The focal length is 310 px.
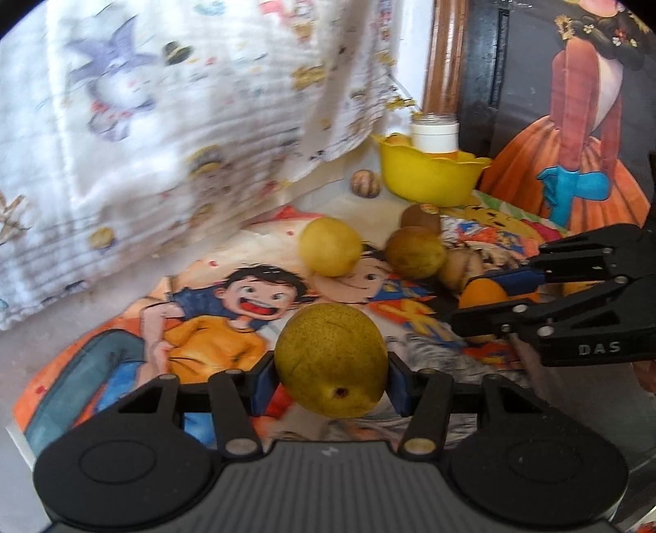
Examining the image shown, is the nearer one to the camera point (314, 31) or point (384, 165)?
point (314, 31)

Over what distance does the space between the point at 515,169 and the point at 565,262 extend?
736mm

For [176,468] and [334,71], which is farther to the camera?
[334,71]

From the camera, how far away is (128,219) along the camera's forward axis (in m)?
0.135

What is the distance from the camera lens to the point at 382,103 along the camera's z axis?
45.0 centimetres

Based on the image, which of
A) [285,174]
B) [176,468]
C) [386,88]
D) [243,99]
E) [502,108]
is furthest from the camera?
[502,108]

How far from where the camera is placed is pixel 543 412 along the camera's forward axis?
0.063 meters

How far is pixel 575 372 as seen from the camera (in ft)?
0.658

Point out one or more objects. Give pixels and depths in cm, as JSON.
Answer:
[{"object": "yellow bowl", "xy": [430, 180], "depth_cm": 44.3}, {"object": "pear", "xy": [330, 361], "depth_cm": 11.3}, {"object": "cartoon mat", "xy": [212, 327], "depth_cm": 21.2}]

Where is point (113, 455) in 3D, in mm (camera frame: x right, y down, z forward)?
(-47, 37, 45)

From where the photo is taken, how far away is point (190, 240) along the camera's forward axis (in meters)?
0.216

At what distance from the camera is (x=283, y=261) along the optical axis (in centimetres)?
30.1

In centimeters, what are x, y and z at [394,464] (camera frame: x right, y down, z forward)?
(1.3, 3.7, 5.3)

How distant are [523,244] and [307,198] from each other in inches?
12.52

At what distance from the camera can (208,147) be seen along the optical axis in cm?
16.3

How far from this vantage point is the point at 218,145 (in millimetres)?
171

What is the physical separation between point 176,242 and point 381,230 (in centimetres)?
26.9

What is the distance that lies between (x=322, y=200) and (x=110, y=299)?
1.081 feet
